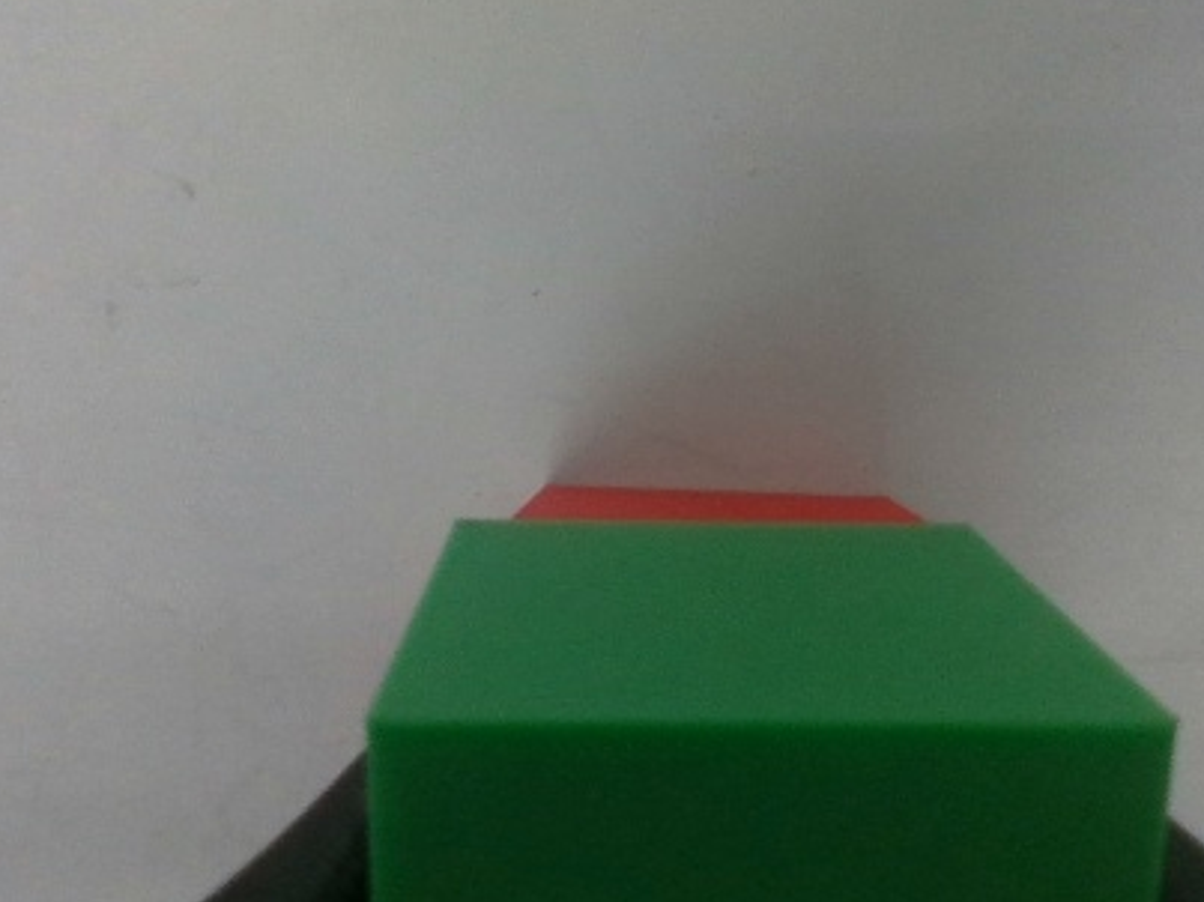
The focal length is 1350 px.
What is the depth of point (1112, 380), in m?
0.191
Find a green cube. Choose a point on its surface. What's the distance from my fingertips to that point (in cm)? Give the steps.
Where the fingertips would meet: pixel (727, 852), depth ≈ 11.9 cm
Green cube: pixel (766, 763), depth ≈ 9.8 cm
Ahead = object depth - fingertip depth = 9.8 - 11.9 = -2.1 cm
Right of the fingertips ≈ 0.2 cm
Down from the fingertips ≈ -1.2 cm
Total distance = √(ahead² + right² + down²) = √((-2.1)² + 0.2² + (-1.2)²) = 2.4 cm
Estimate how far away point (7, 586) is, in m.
0.195
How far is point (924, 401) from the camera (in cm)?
19.2
